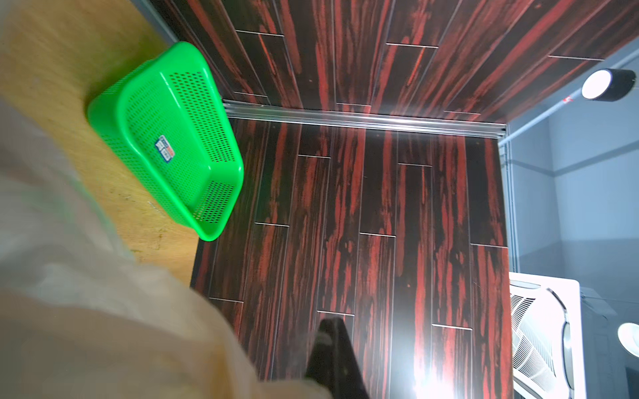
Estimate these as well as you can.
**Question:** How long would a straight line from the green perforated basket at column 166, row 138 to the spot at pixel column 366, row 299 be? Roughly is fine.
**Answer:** From the green perforated basket at column 166, row 138 to the spot at pixel column 366, row 299 it is 26 inches.

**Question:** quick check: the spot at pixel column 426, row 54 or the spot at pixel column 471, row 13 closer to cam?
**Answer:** Measured from the camera, the closer of the spot at pixel column 426, row 54 and the spot at pixel column 471, row 13 is the spot at pixel column 471, row 13.

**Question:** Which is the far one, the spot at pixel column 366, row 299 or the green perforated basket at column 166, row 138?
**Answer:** Seen from the camera, of the spot at pixel column 366, row 299 and the green perforated basket at column 166, row 138 the further one is the spot at pixel column 366, row 299.

